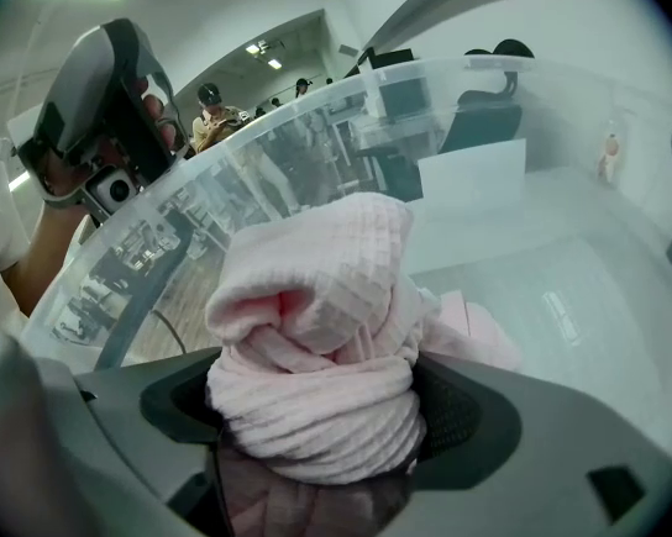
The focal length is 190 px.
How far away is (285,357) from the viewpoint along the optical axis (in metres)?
0.061

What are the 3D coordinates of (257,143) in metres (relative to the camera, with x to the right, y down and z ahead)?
(-0.097, -0.158, 0.197)

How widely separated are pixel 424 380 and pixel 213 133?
1.988 metres

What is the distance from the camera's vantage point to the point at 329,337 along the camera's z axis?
0.062 meters

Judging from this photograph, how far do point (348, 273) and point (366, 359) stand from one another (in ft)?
0.116

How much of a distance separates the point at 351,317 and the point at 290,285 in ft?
0.075

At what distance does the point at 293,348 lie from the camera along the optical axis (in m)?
0.062

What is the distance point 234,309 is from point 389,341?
61mm

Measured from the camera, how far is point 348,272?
0.059m

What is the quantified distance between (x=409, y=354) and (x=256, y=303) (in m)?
0.065

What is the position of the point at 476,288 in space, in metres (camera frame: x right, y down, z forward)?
(0.237, 0.034, 0.278)

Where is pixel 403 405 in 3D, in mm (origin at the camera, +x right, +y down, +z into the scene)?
(27, 53, 62)

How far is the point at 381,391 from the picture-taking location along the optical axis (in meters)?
0.057

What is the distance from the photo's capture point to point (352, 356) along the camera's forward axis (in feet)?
0.216

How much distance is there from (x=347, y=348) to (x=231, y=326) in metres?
0.043

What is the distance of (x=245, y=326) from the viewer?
0.060m

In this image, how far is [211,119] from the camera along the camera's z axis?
1161 mm

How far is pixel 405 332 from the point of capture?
0.252 ft
